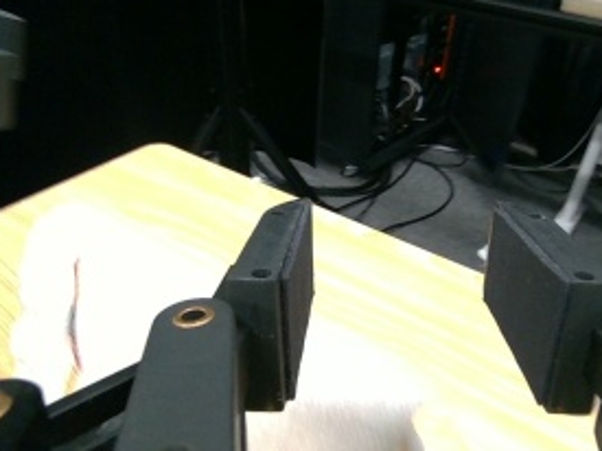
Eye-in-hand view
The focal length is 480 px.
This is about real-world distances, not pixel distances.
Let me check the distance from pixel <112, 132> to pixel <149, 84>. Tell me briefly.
The distance separating pixel <112, 132> and pixel <149, 84> is roughly 0.16 m.
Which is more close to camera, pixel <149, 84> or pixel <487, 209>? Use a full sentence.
Of pixel <149, 84> and pixel <487, 209>, nearest the camera position is pixel <149, 84>.
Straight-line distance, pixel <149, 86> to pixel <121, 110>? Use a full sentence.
A straight line from pixel <149, 86> to pixel <121, 110> would be 0.10 m long.
